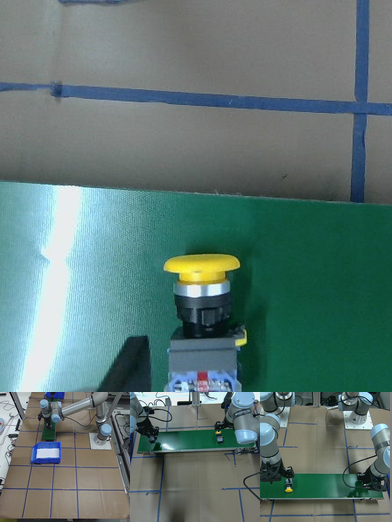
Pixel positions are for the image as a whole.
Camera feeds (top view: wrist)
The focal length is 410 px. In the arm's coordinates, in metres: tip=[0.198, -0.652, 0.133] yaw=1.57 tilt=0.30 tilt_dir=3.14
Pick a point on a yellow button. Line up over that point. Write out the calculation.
Yellow button: at (203, 266)
Where the gripper would land: (263, 324)
Gap right in the picture ≈ -0.031 m
Gap up in the picture ≈ 0.032 m
Picture right, in the arm's axes = (cos(yaw), sin(yaw)) = (cos(1.57), sin(1.57)) = (0.001, 1.000)
Picture up, in the arm's axes = (-sin(yaw), cos(yaw)) = (-1.000, 0.001)
Move = gap right * picture right + gap up * picture up = -0.031 * (0.001, 1.000) + 0.032 * (-1.000, 0.001) = (-0.032, -0.031) m
Target = tip + move = (0.198, -0.652) + (-0.032, -0.031) = (0.166, -0.683) m
Distance to move = sqrt((-0.032)^2 + (-0.031)^2) = 0.045 m
Lined up to begin with (within 0.02 m)? 0.045 >= 0.02, so no
